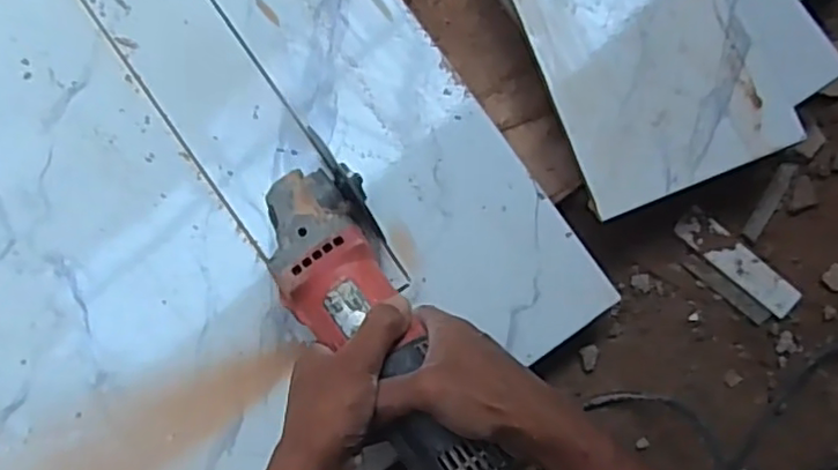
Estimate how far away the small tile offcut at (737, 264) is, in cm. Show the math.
Opposite edges: (677, 222), (788, 315)
Real span ≈ 11.4 cm
Apparent span = sqrt((788 - 677)^2 + (315 - 222)^2) = 145 px
Focal length ≈ 710 px
Depth = focal length * real span / apparent span = 710 * 11.4 / 145 = 55.8 cm
